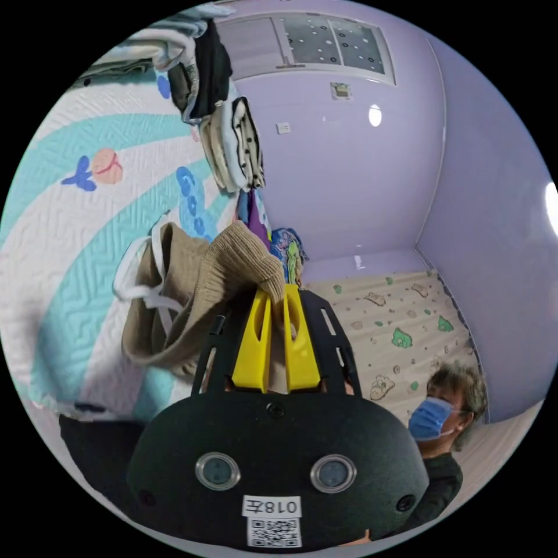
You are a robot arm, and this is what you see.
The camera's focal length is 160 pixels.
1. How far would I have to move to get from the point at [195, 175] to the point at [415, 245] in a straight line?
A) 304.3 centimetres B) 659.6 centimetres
A
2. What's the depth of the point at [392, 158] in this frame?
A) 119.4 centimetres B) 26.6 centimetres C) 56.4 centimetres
A
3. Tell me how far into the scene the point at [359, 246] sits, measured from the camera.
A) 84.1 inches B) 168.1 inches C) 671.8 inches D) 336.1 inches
A
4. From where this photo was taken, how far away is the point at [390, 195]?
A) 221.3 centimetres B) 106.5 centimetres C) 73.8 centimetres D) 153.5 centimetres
D
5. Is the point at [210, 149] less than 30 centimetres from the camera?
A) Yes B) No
B
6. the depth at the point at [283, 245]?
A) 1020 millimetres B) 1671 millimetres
B
